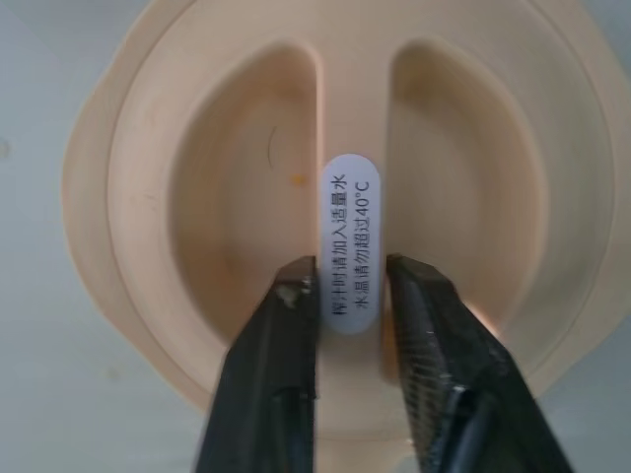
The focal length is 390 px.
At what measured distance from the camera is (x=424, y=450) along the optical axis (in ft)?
0.233

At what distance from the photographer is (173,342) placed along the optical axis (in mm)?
104

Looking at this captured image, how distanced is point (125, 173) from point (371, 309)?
0.067 m

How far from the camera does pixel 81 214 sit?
10.2 centimetres

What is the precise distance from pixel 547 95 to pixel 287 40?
62 mm

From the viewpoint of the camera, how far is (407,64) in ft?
0.296

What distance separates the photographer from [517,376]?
0.062 meters

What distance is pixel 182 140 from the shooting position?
0.091 metres

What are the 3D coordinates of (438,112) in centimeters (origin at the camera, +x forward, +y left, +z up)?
(10.2, -3.2, 3.3)

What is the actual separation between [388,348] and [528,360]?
39 mm

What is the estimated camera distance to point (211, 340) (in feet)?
0.328

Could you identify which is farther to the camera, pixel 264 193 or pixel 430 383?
pixel 264 193

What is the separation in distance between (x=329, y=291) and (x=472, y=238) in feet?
0.151

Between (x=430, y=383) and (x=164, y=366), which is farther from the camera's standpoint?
(x=164, y=366)

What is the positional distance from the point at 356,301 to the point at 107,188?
0.067 metres

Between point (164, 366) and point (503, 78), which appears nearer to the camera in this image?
point (503, 78)

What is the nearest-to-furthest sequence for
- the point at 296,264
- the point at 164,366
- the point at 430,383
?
the point at 430,383 → the point at 296,264 → the point at 164,366

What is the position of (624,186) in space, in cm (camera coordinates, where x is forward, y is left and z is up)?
(9.7, -7.9, 1.3)

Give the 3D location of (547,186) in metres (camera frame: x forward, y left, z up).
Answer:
(0.092, -0.055, 0.012)

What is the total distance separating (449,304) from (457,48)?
57mm

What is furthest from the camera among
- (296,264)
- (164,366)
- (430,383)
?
(164,366)

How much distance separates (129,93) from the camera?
0.092 meters

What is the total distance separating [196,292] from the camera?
9.9 cm
